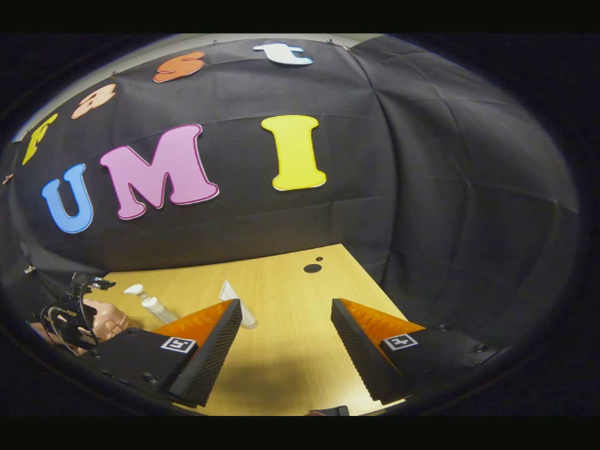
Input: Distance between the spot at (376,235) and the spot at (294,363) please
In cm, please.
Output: They're about 56.7 centimetres apart.
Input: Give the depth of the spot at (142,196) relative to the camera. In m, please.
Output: Around 0.411 metres.
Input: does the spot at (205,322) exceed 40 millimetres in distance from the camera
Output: yes
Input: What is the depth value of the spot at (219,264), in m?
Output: It's 0.594 metres away.
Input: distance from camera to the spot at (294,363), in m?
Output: Somewhere near 0.237 metres.
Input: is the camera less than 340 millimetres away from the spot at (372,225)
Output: no
